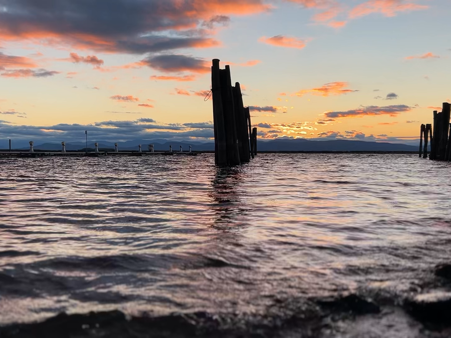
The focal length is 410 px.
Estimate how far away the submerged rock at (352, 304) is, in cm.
252.7
